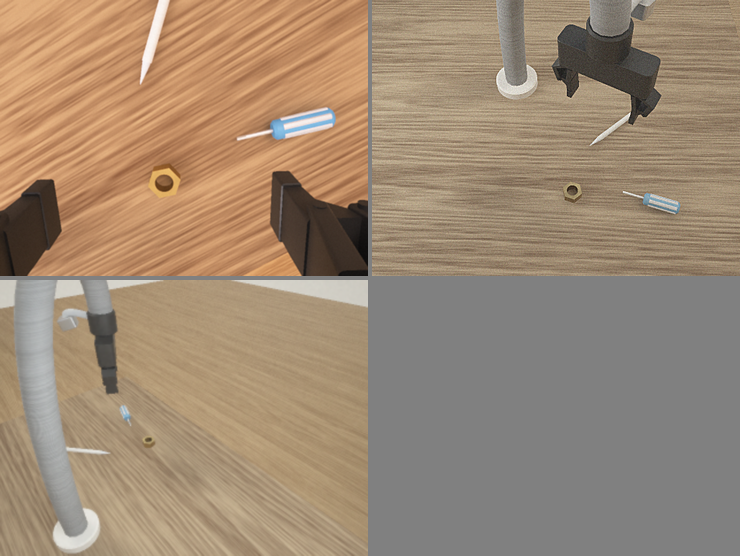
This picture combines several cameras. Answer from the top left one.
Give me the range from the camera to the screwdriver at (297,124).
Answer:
The z-distance from the camera to the screwdriver at (297,124) is 324 mm.
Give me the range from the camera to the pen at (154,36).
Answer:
The z-distance from the camera to the pen at (154,36) is 313 mm.
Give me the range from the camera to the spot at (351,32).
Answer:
The z-distance from the camera to the spot at (351,32) is 326 mm.
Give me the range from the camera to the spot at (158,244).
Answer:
The z-distance from the camera to the spot at (158,244) is 381 mm.
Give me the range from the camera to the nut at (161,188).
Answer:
The z-distance from the camera to the nut at (161,188) is 354 mm.
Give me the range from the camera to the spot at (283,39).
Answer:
The z-distance from the camera to the spot at (283,39) is 326 mm.
